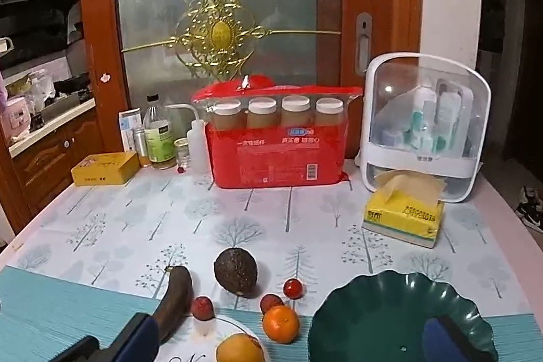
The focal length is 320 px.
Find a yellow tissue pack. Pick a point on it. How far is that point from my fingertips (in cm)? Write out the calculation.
Where the fingertips would meet: at (293, 310), depth ≈ 12.9 cm
Yellow tissue pack: at (404, 208), depth ≈ 52.1 cm
Forward = object depth − fingertip depth = 52.1 − 12.9 = 39.2 cm
Right of the fingertips ≈ 19.2 cm
Down from the fingertips ≈ -6.0 cm
Straight-line distance = √(forward² + right² + down²) = √(39.2² + 19.2² + (-6.0)²) = 44.1 cm
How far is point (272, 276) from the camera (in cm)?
47.5
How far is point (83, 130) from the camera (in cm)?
158.1
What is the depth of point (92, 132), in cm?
167.5
